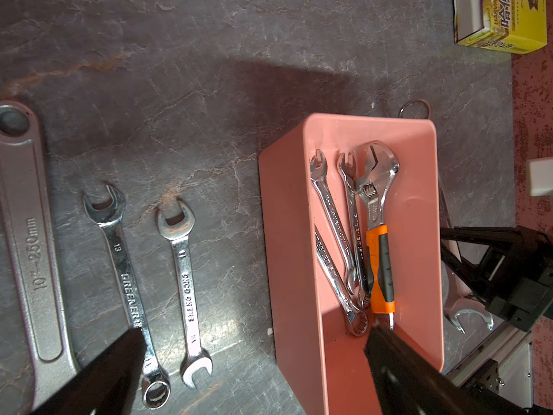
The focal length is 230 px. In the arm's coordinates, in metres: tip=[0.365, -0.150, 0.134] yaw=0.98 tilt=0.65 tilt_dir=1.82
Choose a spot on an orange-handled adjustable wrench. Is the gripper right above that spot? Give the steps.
Orange-handled adjustable wrench: at (380, 266)
Spot straight below the gripper: (194, 268)
Gap right in the image ≈ 0.204 m
Gap up in the image ≈ -0.015 m
Image right, in the arm's axes = (cos(yaw), sin(yaw)) = (cos(0.98), sin(0.98)) = (0.557, 0.830)
Image up, in the arm's axes = (-sin(yaw), cos(yaw)) = (-0.830, 0.557)
Move = gap right × image right + gap up × image up = 0.204 × (0.557, 0.830) + (-0.015) × (-0.830, 0.557) = (0.126, 0.161) m
Target = tip + move = (0.365, -0.150) + (0.126, 0.161) = (0.491, 0.011) m
Distance to move = √(0.126² + 0.161²) = 0.204 m
Lined up (within 0.02 m)? 0.204 ≥ 0.02, so no
